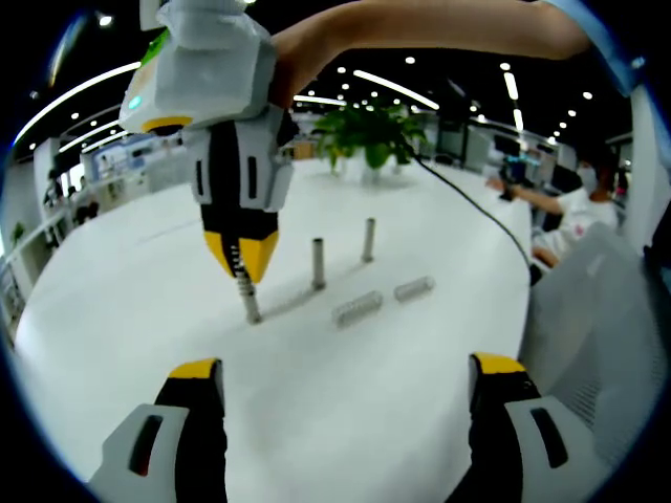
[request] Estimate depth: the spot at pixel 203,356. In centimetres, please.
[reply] 15.3 cm
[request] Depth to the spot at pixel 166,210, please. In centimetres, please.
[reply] 48.4 cm
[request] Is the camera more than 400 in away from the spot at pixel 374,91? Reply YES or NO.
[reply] NO
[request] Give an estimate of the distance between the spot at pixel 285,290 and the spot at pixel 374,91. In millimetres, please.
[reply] 6148 mm
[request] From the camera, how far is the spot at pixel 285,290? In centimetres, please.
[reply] 23.9 cm
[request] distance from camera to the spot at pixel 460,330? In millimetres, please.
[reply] 192 mm
